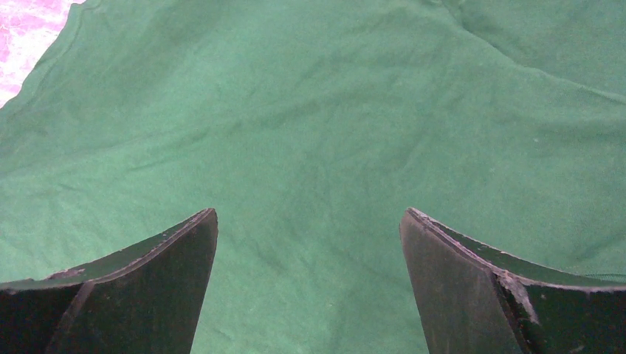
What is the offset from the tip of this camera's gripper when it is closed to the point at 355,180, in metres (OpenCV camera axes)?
(0.037, -0.015, 0.108)

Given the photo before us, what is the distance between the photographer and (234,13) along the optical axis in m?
0.330

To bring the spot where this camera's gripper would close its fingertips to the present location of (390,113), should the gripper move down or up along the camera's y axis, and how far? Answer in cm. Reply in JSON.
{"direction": "up", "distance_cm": 7.0}

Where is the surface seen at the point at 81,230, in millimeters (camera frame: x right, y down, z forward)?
(-219, 50, 301)

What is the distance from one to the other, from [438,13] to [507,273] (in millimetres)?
266

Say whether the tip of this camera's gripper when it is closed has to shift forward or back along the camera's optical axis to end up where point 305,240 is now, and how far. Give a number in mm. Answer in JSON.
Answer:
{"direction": "forward", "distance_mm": 104}

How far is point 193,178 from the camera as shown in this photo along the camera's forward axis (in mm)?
289

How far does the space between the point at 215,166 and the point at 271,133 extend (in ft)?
0.191

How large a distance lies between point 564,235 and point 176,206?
0.992 feet

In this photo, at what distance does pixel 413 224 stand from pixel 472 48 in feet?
0.656

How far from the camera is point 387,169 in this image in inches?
10.02

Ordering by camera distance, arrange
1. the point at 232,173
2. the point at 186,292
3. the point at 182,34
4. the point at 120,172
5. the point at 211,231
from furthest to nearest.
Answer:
1. the point at 182,34
2. the point at 120,172
3. the point at 232,173
4. the point at 211,231
5. the point at 186,292

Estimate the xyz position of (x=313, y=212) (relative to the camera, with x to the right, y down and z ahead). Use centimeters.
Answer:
(0.2, 2.8, 25.8)

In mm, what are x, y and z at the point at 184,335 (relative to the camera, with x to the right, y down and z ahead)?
(-44, 55, 110)

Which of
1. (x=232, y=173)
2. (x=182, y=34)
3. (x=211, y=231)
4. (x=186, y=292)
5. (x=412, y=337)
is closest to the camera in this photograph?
(x=186, y=292)

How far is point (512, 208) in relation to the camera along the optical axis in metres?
0.228

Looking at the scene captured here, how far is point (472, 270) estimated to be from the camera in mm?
83

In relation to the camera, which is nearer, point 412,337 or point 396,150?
point 412,337

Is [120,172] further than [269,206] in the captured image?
Yes

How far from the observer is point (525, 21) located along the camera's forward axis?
248 millimetres

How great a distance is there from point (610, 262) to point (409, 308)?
13.2cm

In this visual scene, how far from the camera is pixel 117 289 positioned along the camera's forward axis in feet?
0.237

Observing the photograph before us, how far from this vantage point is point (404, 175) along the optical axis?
9.86 inches

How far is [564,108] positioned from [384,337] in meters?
0.215

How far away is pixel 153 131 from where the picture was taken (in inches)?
12.27

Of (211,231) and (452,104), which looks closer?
(211,231)

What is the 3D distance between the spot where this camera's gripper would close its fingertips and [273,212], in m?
0.120
